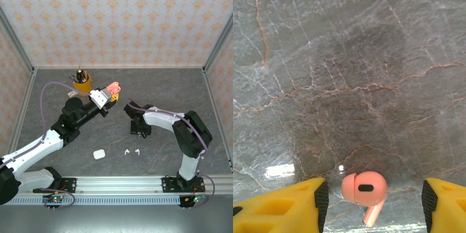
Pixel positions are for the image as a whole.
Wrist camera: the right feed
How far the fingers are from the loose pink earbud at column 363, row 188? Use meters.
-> 0.008 m
